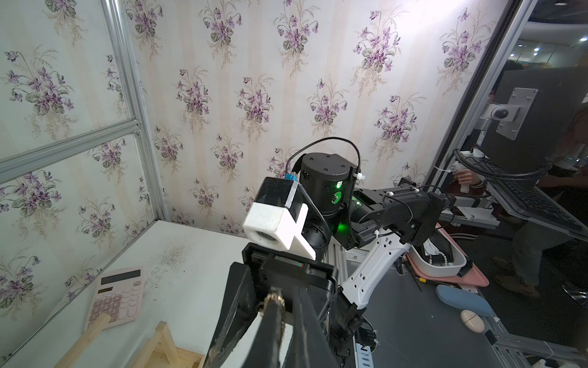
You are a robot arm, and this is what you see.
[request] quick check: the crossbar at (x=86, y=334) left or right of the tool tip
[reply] Left.
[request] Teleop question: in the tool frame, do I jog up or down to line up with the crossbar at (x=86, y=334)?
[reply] Down.
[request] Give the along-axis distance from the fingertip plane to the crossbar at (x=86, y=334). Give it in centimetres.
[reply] 12.0 cm.
